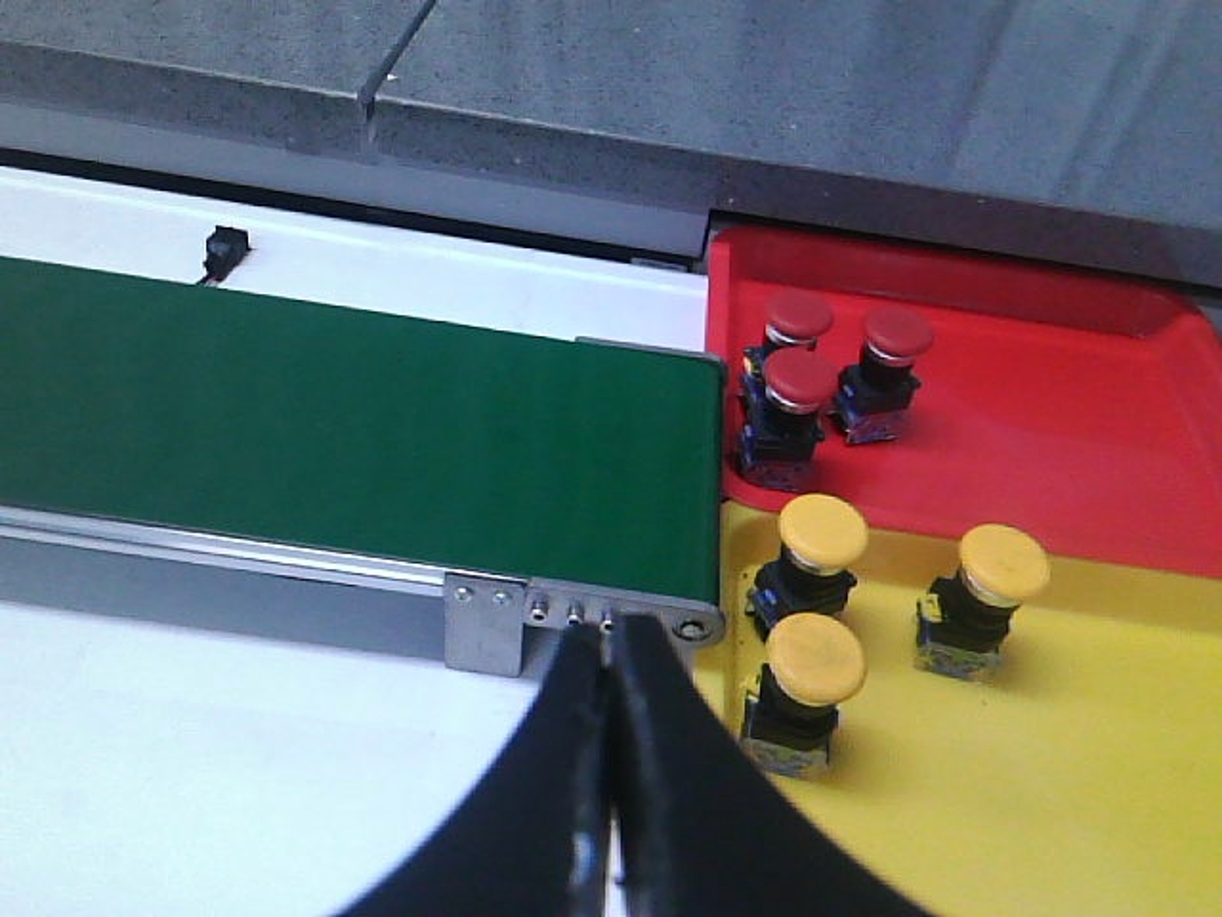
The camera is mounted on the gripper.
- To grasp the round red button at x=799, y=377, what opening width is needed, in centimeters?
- 3.7 cm
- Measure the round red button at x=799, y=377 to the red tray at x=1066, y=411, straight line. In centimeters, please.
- 22.0 cm
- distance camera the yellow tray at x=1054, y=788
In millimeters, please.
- 404 mm
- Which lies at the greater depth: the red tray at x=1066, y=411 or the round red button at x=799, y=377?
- the red tray
